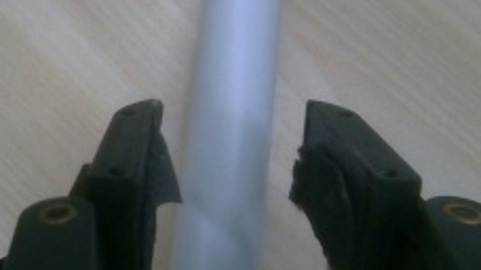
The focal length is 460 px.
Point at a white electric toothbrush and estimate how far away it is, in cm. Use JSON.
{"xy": [216, 258], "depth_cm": 11.6}
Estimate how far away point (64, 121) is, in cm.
15.2
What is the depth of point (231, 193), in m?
0.110
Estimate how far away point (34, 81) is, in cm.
15.5
